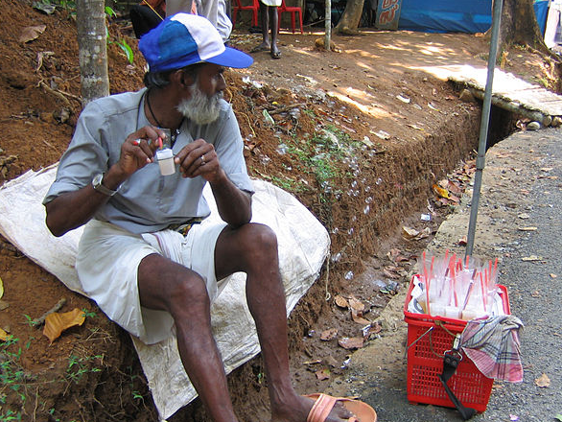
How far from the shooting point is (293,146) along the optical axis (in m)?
4.95

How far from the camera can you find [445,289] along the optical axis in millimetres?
2804

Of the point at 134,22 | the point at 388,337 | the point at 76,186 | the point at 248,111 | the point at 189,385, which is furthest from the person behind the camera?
the point at 134,22

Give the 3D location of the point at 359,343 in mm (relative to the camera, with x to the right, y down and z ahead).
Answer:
(525, 890, 3934)

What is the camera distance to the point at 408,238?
18.6 feet

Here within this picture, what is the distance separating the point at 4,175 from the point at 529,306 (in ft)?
10.6

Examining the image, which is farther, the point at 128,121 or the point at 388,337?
the point at 388,337

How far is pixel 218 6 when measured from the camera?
556 centimetres

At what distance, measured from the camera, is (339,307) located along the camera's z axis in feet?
14.4

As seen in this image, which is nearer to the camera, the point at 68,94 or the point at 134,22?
the point at 68,94

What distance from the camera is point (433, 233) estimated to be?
5.80 metres

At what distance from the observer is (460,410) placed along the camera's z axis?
8.57 ft

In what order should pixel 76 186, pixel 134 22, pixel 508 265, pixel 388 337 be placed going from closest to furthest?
1. pixel 76 186
2. pixel 388 337
3. pixel 508 265
4. pixel 134 22

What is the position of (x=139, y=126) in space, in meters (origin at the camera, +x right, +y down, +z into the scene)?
(-0.62, -0.37, 2.63)

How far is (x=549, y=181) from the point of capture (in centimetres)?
595

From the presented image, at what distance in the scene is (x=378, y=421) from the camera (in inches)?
106

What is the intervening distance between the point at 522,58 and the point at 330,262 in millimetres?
8663

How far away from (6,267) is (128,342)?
2.37 ft

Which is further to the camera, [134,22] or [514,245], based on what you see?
[134,22]

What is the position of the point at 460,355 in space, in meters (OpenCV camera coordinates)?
(0.79, 0.63, 2.56)

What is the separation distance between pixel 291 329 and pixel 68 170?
191 centimetres

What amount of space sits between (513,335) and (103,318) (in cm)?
180

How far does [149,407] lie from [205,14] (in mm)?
3817
